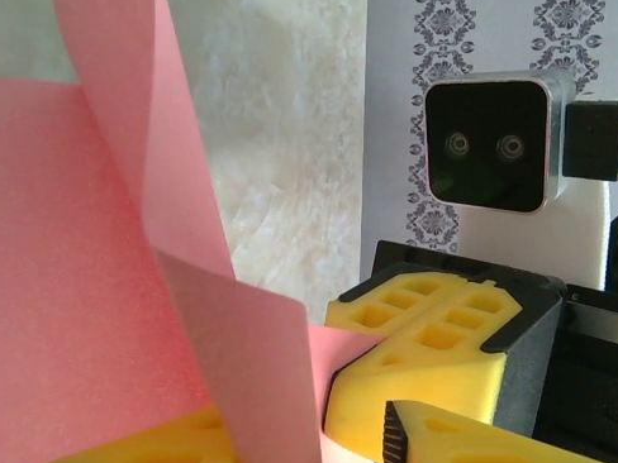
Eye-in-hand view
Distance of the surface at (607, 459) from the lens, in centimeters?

13.9

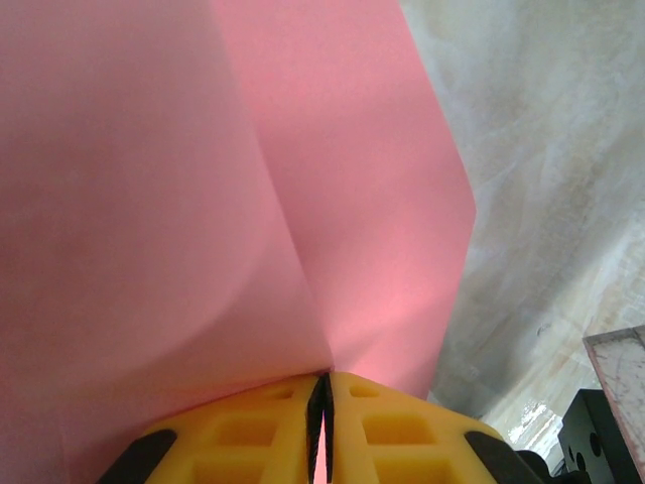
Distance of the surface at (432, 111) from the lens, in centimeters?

8.4

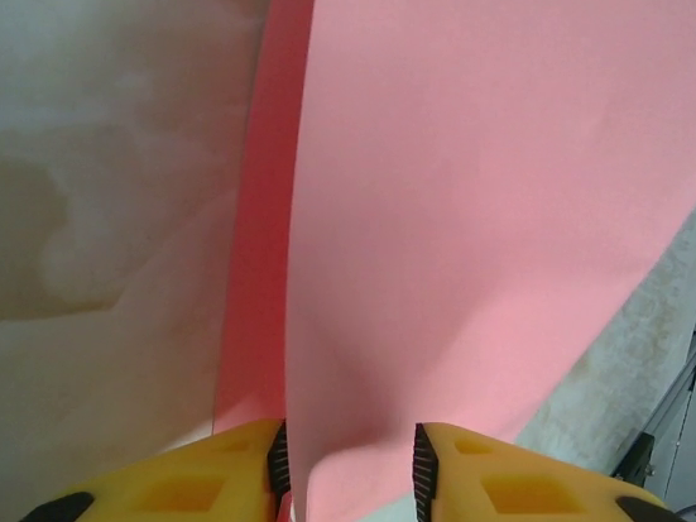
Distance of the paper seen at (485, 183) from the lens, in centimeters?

10.6

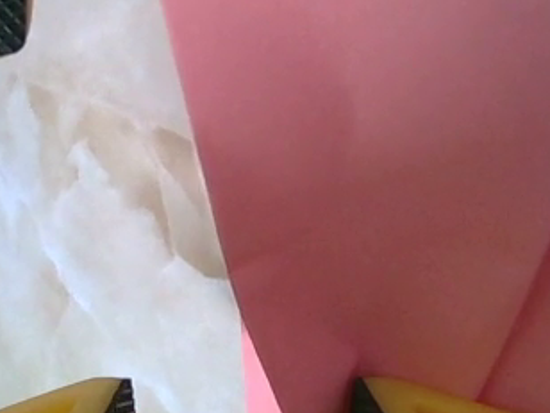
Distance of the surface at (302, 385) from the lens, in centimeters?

9.6

